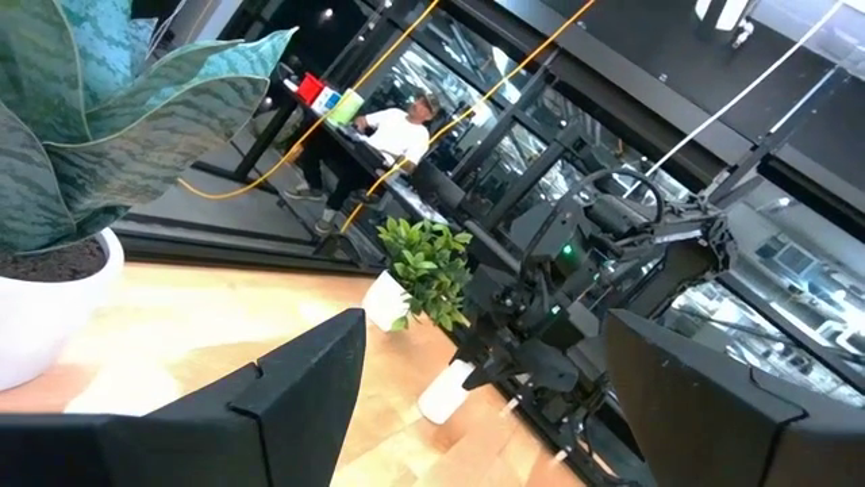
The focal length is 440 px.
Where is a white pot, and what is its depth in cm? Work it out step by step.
Location: (385, 306)
Edges: (370, 287), (400, 317)
Size in pixels = √((400 − 370)² + (317 − 287)²) = 42 px
Physical size ≈ 6.1 cm
Depth = focal length × physical size ÷ size in pixels = 440 × 6.1 ÷ 42 = 63.9 cm
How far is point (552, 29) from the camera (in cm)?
344.4
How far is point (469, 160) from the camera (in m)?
3.662
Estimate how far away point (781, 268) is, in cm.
303.1
